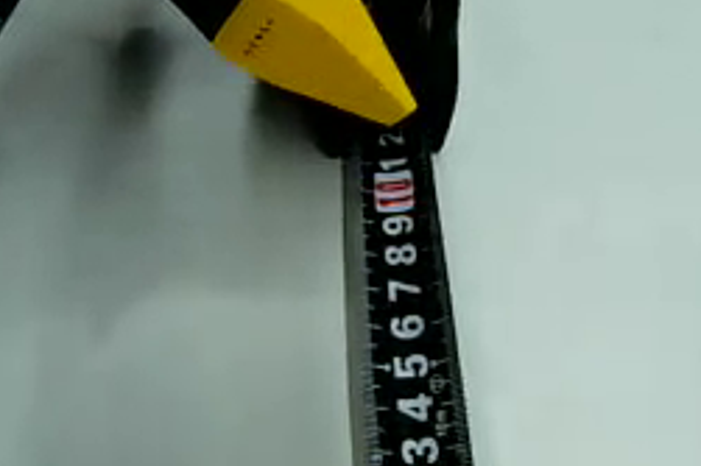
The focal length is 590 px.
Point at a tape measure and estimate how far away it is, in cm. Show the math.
Pixel: (417, 428)
Endpoints: (365, 368), (457, 359)
Span in pixels = sqrt((457 - 365)^2 + (368 - 359)^2) = 92 px
True span ≈ 2.0 cm
Depth = focal length * true span / span in pixels = 590 * 2.0 / 92 = 12.8 cm
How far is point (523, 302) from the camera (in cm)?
15.4
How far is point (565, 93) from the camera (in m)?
0.19
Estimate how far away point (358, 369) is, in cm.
14.7
